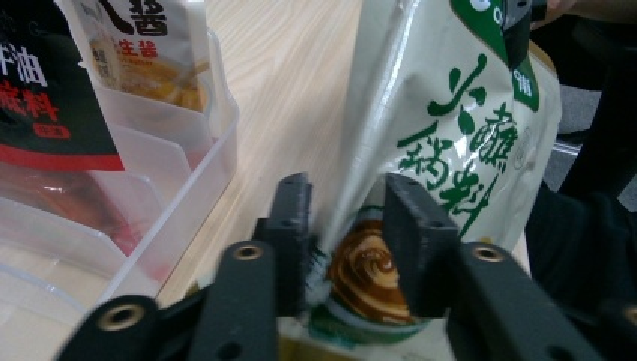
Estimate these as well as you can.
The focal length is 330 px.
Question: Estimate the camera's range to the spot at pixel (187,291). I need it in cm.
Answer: 17.7 centimeters

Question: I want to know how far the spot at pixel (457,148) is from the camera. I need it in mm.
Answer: 130 millimeters

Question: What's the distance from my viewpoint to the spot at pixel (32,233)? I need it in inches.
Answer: 6.1 inches

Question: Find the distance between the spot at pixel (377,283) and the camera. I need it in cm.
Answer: 11.0 centimeters

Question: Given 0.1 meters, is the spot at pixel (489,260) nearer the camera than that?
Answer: yes

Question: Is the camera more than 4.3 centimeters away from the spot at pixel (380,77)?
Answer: yes

